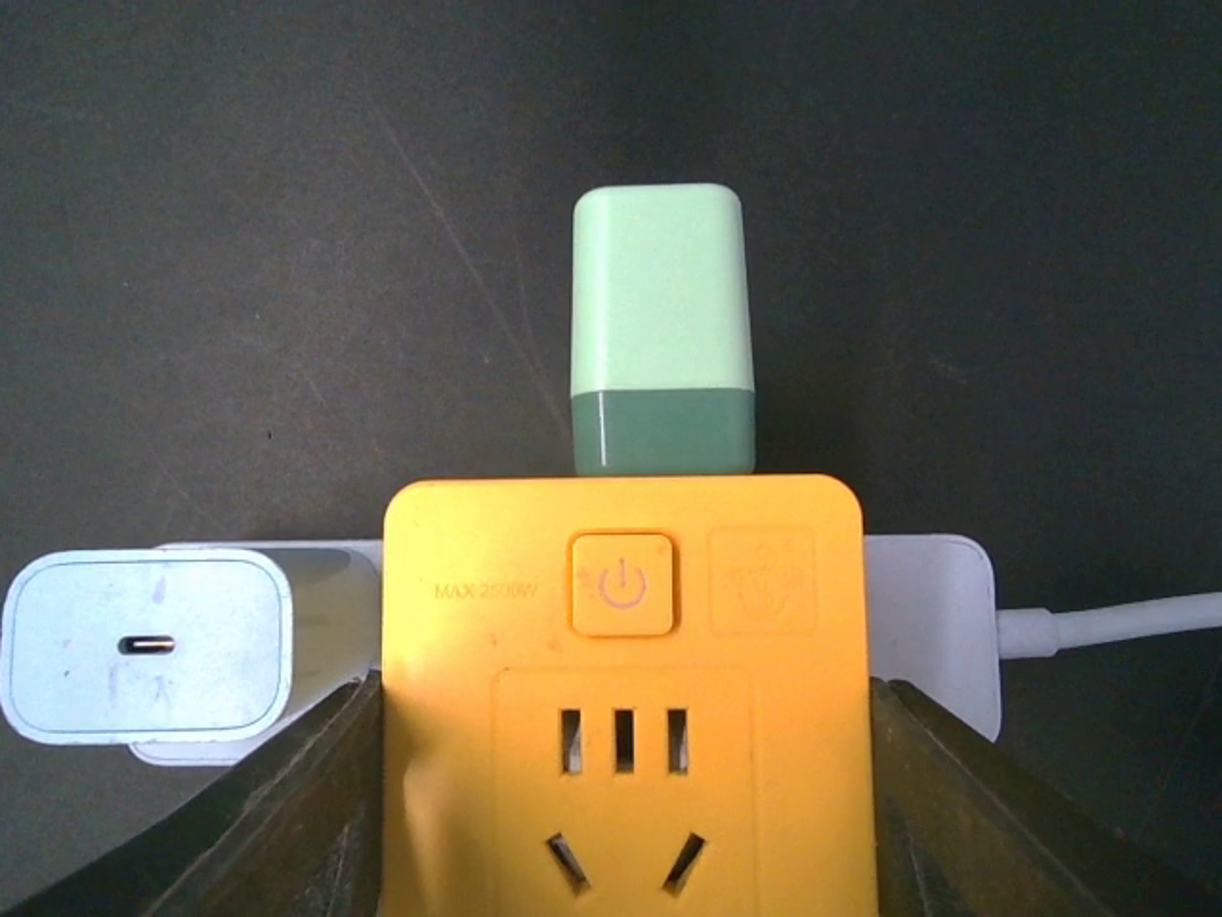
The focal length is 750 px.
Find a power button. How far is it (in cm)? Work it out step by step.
Position in the image: (621, 572)
Edge pixels: (622, 535), (622, 635)
Size in pixels = 635 − 535 = 100 px
Real size ≈ 1.2 cm
Distance = focal length × real size ÷ size in pixels = 750 × 1.2 ÷ 100 = 9.0 cm
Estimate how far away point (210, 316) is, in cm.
18.0
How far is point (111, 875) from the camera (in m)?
0.053
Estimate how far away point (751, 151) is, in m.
0.182
